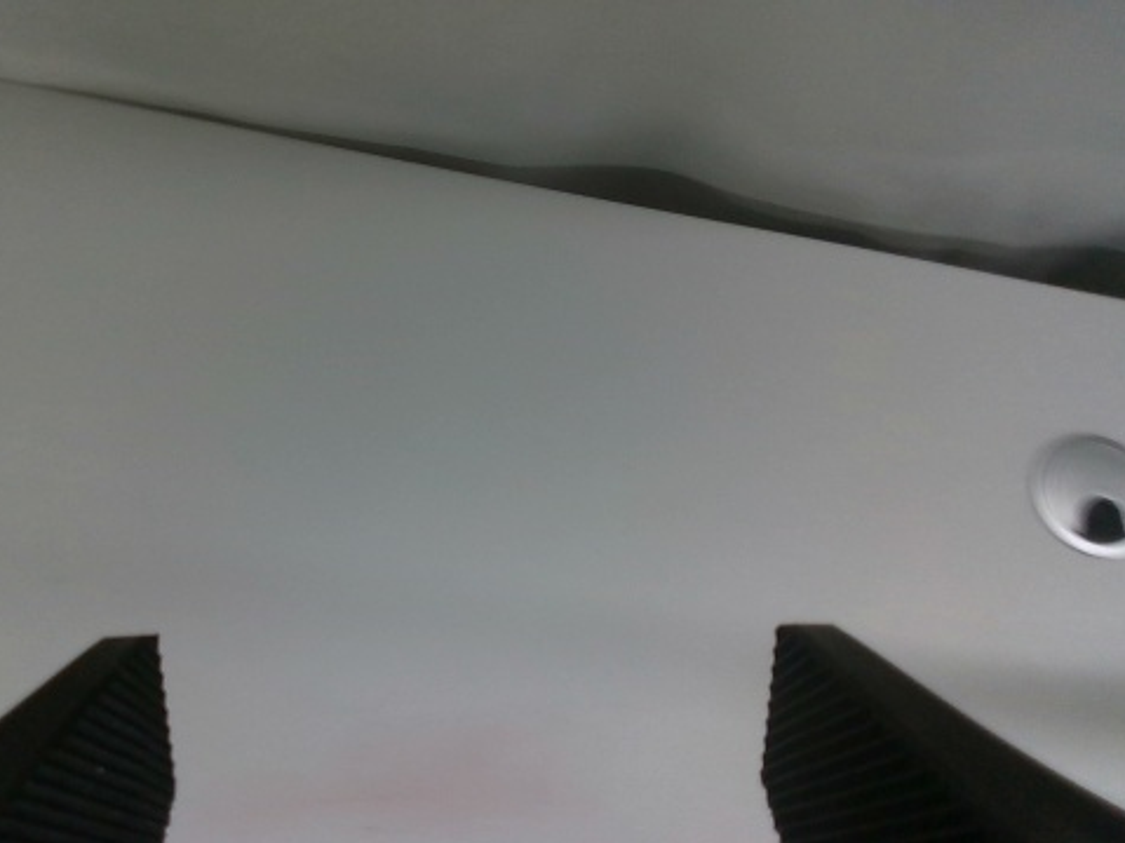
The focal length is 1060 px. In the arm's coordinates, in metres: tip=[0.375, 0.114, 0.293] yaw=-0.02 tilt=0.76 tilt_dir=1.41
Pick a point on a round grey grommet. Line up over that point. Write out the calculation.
Round grey grommet: at (1095, 489)
Where the gripper would land: (346, 826)
Error right in the image ~ 0.319 m
Error up in the image ~ 0.141 m
Image right, in the arm's axes = (cos(yaw), sin(yaw)) = (cos(-0.02), sin(-0.02)) = (1.000, -0.020)
Image up, in the arm's axes = (-sin(yaw), cos(yaw)) = (0.020, 1.000)
Move = error right * image right + error up * image up = 0.319 * (1.000, -0.020) + 0.141 * (0.020, 1.000) = (0.322, 0.135) m
Goal = tip + move = (0.375, 0.114) + (0.322, 0.135) = (0.697, 0.249) m
Length of the move = sqrt(0.322**2 + 0.135**2) = 0.349 m
Lined up before the move (within 0.02 m)? 0.349 >= 0.02, so no
